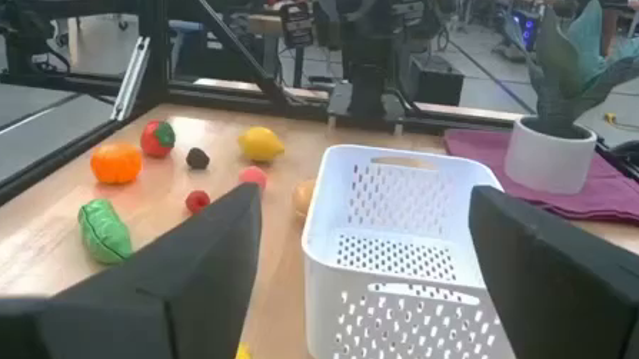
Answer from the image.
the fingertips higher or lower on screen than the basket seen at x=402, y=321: higher
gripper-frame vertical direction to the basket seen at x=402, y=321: down
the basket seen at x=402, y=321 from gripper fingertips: 19.4 cm
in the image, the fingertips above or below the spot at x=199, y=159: below
